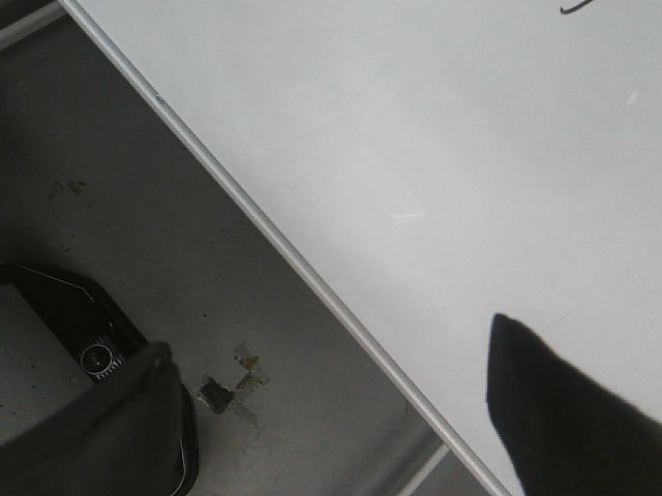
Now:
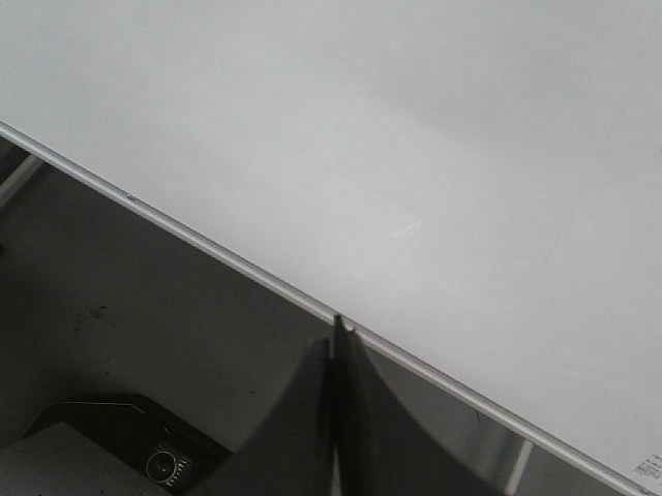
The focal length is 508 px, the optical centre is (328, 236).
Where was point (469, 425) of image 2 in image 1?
[395, 412]
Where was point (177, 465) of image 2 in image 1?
[112, 362]
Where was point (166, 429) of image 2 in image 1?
[110, 324]
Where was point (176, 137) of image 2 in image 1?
[230, 55]
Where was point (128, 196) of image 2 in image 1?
[157, 96]
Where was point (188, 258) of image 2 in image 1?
[183, 165]
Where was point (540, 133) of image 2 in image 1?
[613, 198]
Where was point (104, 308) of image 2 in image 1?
[84, 185]
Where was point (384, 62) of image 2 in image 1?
[484, 64]
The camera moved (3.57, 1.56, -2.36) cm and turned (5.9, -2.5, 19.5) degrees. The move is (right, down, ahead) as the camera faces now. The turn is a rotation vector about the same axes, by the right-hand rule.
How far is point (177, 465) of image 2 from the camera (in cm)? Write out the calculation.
Match in image 1: (112, 362)
Lens distortion: small
With the camera's turn undone = (112, 362) rotated by (-5.9, 2.5, -19.5) degrees = (194, 479)
Disparity in x = 194 - 177 = 17 px
Pixels from centre = 194 - 328 = -134 px
Depth = (focal length × move right - pixels from centre × move ahead) / disparity = (508 × 3.57 - (-134) × (-2.36)) / 17 = (1813.56 - 316.24) / 17 = 1497.32 / 17 = 88.1 cm
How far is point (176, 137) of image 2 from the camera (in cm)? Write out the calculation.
Match in image 1: (230, 55)
Lens distortion: small
With the camera's turn undone = (230, 55) rotated by (-5.9, 2.5, -19.5) degrees = (211, 150)
Disparity in x = 211 - 176 = 35 px
Pixels from centre = 211 - 328 = -117 px
Depth = (focal length × move right - pixels from centre × move ahead) / disparity = (508 × 3.57 - (-117) × (-2.36)) / 35 = (1813.56 - 276.12) / 35 = 1537.44 / 35 = 43.9 cm
